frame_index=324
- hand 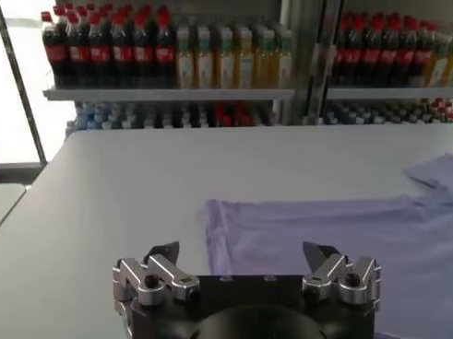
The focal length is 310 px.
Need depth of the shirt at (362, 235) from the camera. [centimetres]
37.8 centimeters
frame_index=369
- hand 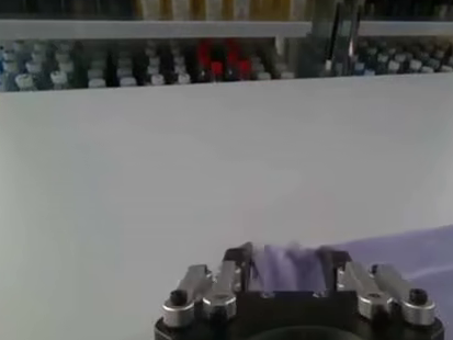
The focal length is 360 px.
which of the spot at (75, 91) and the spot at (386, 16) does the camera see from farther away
the spot at (386, 16)
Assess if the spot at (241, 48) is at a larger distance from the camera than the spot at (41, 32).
yes
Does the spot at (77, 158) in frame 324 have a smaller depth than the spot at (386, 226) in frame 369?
no
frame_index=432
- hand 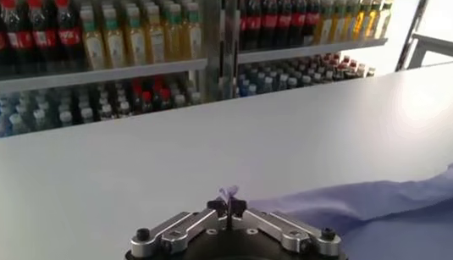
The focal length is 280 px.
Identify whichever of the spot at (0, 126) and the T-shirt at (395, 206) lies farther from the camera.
the spot at (0, 126)
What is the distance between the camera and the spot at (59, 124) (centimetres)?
100.1 centimeters
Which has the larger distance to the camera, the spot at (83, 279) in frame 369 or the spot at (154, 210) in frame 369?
the spot at (154, 210) in frame 369
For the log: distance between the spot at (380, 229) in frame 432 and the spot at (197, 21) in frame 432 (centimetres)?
91.2 centimeters
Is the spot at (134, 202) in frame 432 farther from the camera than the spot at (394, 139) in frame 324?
no
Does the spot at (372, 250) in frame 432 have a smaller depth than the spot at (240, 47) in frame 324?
yes
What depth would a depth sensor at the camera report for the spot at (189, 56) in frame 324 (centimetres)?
105.4 centimeters
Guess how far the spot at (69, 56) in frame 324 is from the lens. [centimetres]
101.5 centimeters
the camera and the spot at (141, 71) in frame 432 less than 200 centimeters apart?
yes
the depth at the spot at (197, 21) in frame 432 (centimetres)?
103.3 centimeters
